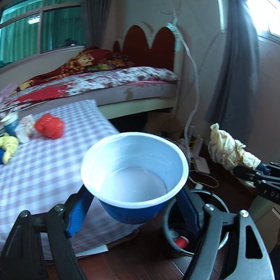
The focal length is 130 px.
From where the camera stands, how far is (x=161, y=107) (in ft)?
3.29

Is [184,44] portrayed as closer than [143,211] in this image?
No

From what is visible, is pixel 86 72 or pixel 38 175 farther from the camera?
pixel 86 72

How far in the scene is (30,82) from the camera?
3.052 ft

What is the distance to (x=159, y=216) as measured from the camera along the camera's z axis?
0.55 meters

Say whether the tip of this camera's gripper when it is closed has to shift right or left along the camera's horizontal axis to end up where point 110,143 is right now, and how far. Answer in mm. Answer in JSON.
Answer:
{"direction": "left", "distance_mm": 21}

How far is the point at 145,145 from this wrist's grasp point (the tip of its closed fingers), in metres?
0.04

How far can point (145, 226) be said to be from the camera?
0.51 m

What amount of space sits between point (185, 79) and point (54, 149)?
39.44 inches

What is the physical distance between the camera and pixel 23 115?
0.47 metres

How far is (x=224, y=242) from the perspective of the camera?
235 mm

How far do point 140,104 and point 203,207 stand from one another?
85.5 cm

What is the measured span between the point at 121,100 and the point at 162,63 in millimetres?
583

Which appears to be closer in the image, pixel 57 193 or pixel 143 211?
pixel 143 211

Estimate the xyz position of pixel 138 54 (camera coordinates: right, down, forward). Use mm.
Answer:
(1, -941, 1228)

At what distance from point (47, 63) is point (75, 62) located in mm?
698

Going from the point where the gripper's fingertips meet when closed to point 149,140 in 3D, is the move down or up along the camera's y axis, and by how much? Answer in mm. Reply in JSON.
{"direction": "up", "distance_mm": 41}

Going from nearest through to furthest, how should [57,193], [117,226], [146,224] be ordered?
[57,193], [117,226], [146,224]

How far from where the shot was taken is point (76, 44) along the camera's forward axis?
1.57 meters

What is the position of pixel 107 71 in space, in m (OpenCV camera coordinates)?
(-0.297, -0.662, 1.116)

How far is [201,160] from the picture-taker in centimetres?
84.2

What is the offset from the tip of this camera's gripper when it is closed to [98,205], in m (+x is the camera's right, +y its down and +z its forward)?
(-0.054, 0.056, 0.044)

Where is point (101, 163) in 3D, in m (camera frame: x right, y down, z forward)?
(-0.035, 0.021, 0.114)

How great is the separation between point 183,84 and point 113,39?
1.57 metres

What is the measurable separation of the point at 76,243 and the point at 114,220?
0.12 m

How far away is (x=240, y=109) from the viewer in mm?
489

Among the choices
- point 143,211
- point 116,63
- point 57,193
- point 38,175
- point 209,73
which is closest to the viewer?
point 143,211
